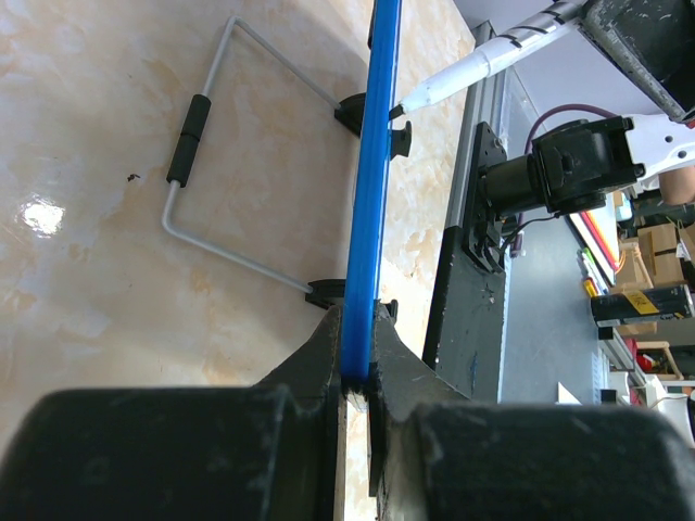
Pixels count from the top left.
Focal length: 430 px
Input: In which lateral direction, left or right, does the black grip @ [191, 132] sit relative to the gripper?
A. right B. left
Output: B. left
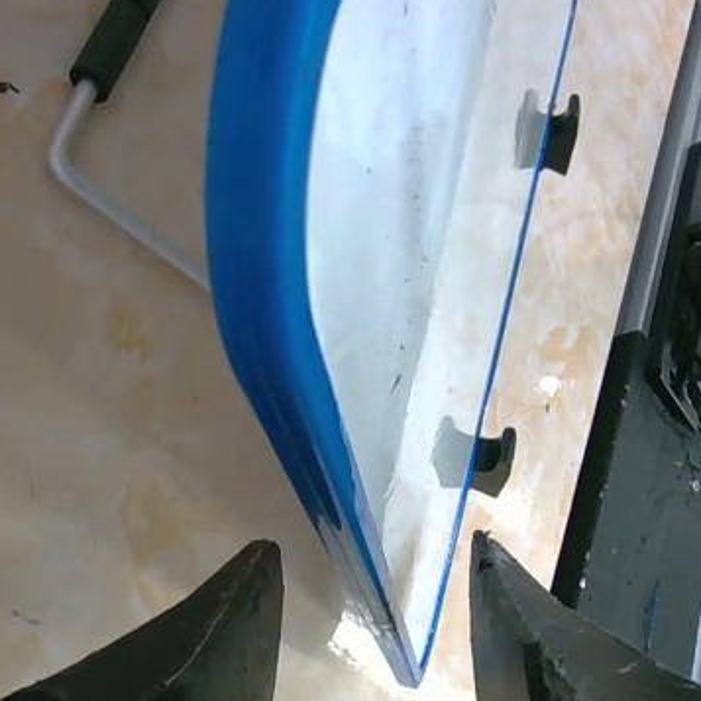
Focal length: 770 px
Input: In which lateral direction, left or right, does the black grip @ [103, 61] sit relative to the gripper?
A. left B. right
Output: A. left
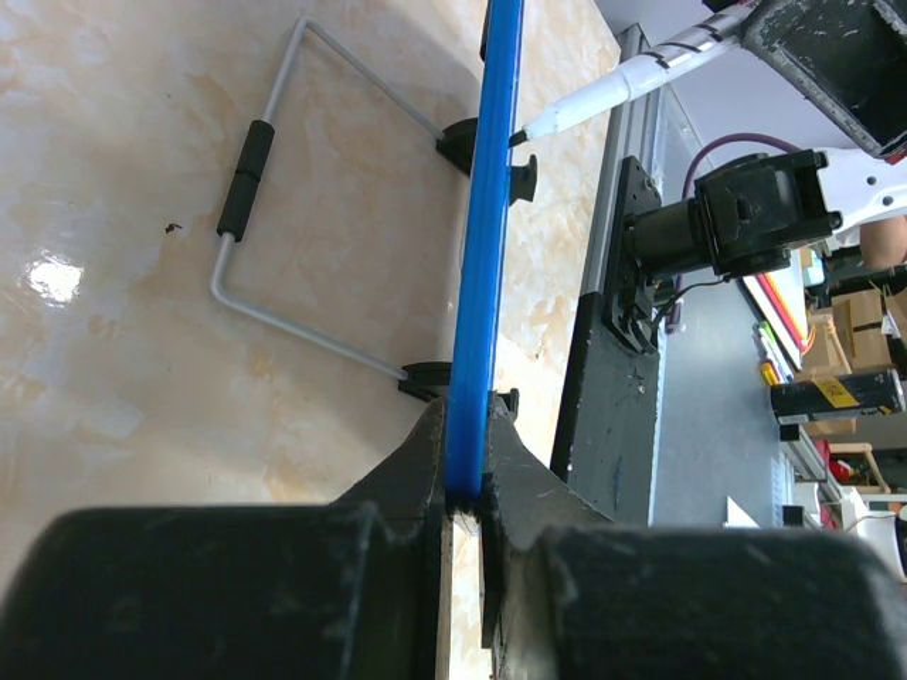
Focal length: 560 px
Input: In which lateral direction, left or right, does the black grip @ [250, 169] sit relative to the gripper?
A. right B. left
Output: B. left
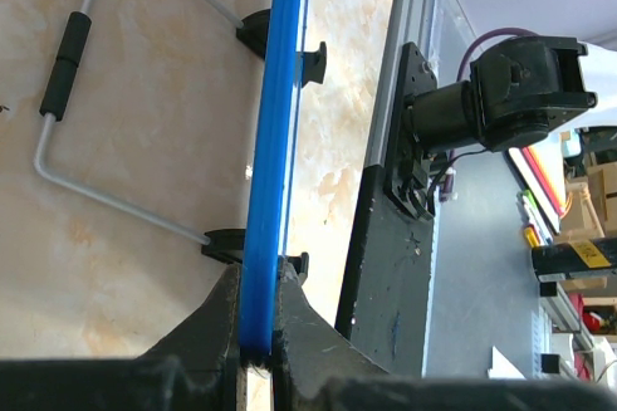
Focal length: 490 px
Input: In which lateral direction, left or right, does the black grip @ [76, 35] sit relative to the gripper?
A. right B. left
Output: B. left
